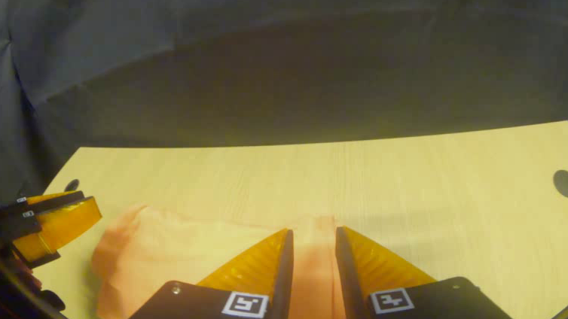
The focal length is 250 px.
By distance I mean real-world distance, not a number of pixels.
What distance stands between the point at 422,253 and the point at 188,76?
14.43 inches

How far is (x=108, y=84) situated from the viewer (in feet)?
1.113

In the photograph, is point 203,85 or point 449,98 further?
point 203,85

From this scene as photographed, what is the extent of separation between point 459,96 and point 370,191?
19.0cm

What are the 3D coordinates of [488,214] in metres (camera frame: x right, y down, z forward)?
(0.209, 0.077, 0.180)

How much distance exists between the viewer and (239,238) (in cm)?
24.1

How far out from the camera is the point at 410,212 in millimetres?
219

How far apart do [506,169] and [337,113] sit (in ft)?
0.812

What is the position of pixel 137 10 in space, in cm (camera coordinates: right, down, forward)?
(-22.5, -23.0, 23.7)

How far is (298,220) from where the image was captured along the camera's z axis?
24.8 centimetres

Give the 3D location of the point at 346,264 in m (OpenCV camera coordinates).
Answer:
(0.028, 0.060, 0.106)

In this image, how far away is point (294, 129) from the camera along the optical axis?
1.104ft

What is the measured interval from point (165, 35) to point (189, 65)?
0.205ft

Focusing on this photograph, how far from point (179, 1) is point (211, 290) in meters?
0.334

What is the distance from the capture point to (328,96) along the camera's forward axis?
0.952 ft

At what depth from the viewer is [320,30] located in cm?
22.9

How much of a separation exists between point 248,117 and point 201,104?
75mm

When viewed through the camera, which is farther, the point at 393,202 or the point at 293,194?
the point at 293,194

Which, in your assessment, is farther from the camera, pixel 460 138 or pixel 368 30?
pixel 460 138

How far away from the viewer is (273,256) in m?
0.120

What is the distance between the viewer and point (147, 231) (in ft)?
0.853
